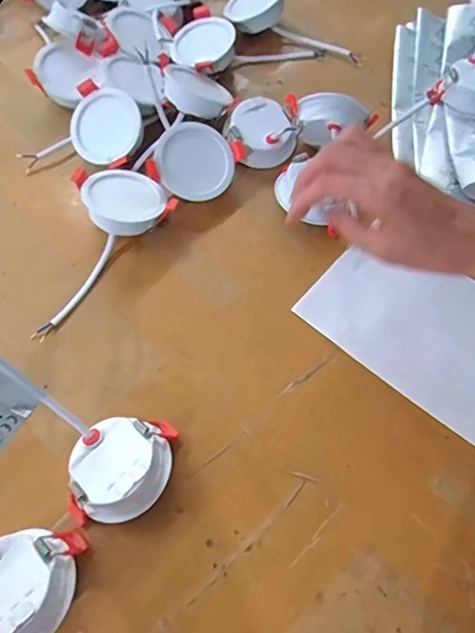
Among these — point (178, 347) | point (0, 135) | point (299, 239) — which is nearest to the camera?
point (178, 347)

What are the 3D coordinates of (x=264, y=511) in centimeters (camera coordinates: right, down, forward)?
(1.9, 13.9, 36.3)

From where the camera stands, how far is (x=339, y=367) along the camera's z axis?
41.0 centimetres

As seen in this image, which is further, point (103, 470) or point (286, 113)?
point (286, 113)

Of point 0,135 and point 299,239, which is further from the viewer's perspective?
point 0,135

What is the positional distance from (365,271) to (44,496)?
1.001 ft

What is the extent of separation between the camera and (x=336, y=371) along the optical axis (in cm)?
40.9

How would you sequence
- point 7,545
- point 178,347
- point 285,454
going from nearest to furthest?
1. point 7,545
2. point 285,454
3. point 178,347

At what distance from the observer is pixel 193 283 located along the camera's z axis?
0.446 m

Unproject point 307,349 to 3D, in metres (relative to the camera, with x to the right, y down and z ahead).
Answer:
(0.058, 0.028, 0.420)

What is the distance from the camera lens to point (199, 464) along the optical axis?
37.9 centimetres

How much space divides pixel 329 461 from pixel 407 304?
0.483 feet

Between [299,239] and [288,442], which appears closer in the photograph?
[288,442]

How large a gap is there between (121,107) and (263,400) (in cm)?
31.0

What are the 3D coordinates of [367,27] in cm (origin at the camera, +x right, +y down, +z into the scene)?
(16.8, -37.5, 64.0)

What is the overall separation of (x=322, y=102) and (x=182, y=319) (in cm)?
23.5

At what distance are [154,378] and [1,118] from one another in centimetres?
34.2

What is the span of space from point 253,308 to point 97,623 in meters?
0.253

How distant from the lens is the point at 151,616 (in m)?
0.337

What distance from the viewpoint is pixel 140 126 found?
1.584ft

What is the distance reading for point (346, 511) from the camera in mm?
362

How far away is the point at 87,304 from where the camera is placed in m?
0.438

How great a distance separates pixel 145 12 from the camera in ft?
1.828
